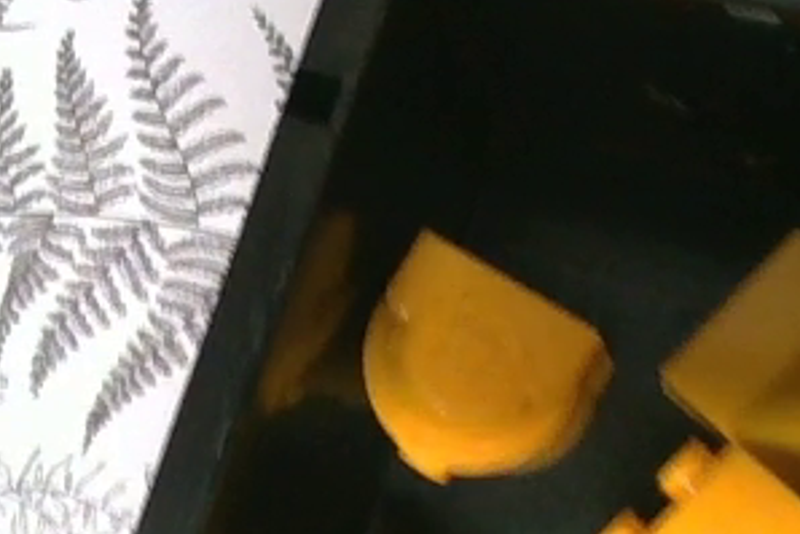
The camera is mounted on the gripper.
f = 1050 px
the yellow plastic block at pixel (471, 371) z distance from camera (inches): 6
